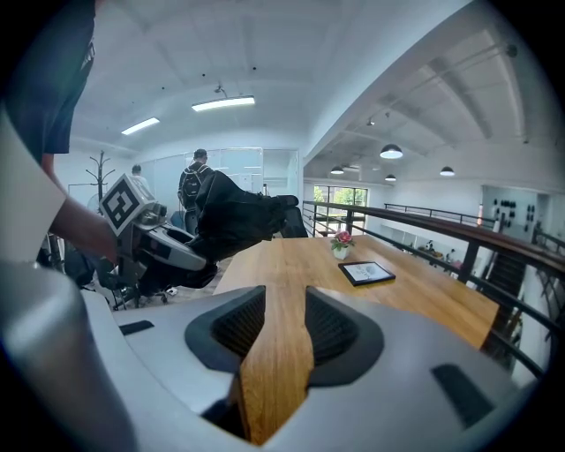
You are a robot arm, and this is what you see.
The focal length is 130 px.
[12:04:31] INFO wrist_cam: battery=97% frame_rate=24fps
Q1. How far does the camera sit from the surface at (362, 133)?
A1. 3.62 m

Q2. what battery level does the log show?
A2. 97%

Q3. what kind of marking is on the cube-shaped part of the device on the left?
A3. a black and white square marker pattern

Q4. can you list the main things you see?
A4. wooden table, framed item, potted flowers, railing, black fabric, people, ceiling lights, coat rack

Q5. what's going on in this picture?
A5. a gripper's jaws point over a wooden table by a railing in an open upstairs space, with people and another handheld device holding black fabric nearby.

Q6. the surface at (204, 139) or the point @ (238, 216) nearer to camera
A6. The point @ (238, 216)

